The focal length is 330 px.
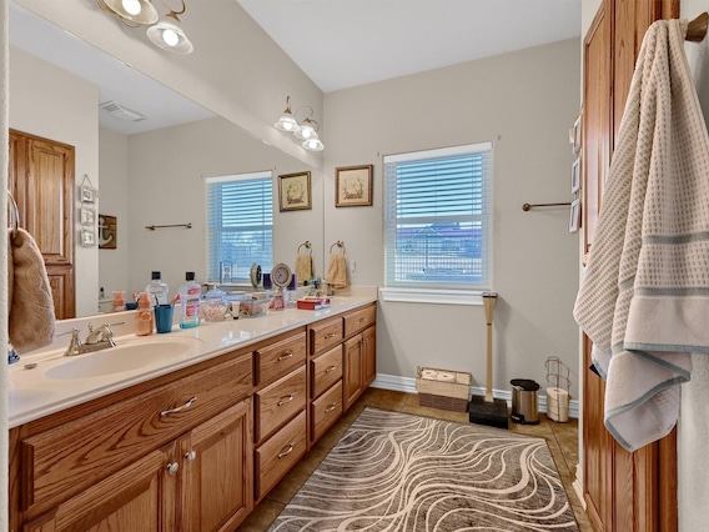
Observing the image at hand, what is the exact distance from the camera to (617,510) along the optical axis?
45.4 inches

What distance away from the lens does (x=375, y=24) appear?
2.30 m

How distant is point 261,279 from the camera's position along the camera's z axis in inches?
91.5

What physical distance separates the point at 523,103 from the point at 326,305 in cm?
220

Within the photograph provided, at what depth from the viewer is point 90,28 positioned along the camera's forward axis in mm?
1238

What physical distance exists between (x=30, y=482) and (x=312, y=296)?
204 cm

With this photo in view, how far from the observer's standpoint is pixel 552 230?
2561mm

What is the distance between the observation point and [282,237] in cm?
254

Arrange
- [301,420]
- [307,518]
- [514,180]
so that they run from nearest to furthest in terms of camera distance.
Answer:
[307,518]
[301,420]
[514,180]

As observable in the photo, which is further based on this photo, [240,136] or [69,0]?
[240,136]

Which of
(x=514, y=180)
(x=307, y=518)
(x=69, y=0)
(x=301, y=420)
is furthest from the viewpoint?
(x=514, y=180)

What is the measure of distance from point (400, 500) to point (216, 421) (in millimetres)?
1008

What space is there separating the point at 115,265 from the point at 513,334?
2.70 metres

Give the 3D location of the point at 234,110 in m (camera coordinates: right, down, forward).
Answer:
(-0.77, -0.99, 2.05)

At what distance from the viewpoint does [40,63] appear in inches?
43.3

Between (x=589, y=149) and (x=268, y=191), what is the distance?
1.90 metres

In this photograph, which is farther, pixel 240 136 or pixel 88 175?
pixel 240 136

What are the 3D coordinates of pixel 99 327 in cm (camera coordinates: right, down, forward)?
(-106, 25, 131)

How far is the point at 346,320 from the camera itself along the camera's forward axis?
7.92 feet

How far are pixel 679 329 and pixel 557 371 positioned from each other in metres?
2.25

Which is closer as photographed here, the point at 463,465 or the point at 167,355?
the point at 167,355

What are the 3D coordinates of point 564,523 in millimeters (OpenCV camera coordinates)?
(937, 1153, 1507)

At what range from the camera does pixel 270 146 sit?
2.41 metres
